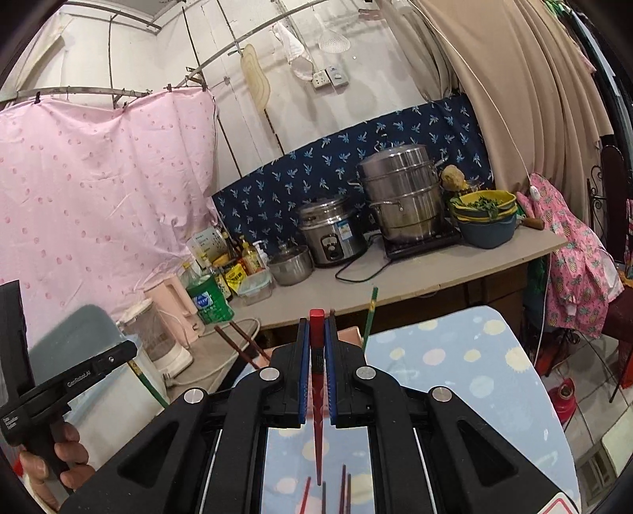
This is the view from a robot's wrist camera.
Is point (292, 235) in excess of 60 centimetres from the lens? Yes
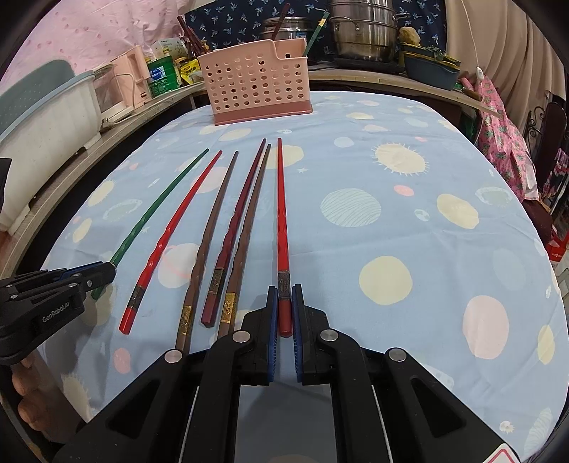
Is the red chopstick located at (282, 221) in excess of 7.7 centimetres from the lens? Yes
